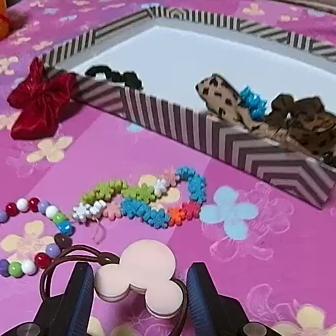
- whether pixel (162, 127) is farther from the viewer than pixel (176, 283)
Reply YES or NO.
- YES
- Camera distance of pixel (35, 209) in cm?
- about 20.6 cm
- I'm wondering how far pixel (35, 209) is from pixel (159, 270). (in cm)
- about 12.3 cm
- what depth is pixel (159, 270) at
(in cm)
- about 12.3 cm
